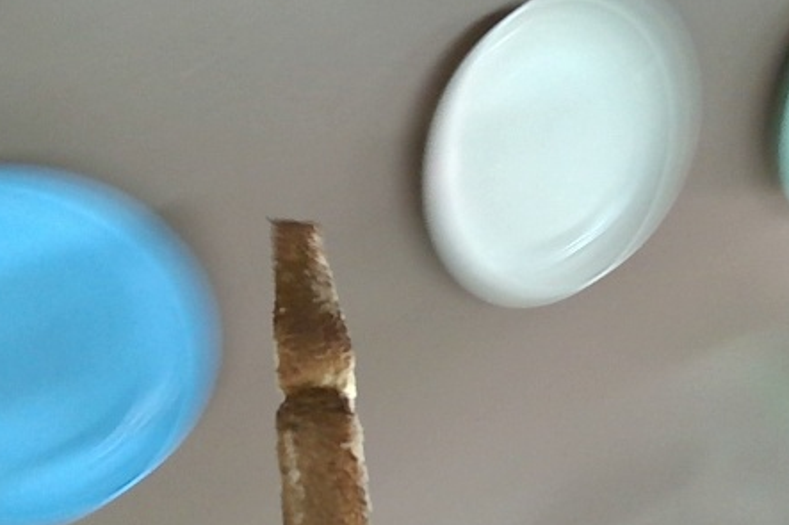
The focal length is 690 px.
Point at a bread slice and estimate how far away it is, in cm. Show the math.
Location: (326, 500)
Edge pixels: (276, 417), (354, 408)
Size in the image = sqrt((354 - 276)^2 + (417 - 408)^2) = 79 px
Actual size: about 1.6 cm
Depth = focal length * actual size / size in the image = 690 * 1.6 / 79 = 14.0 cm
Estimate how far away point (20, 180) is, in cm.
32.8
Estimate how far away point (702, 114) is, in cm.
51.5
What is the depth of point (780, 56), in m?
0.529
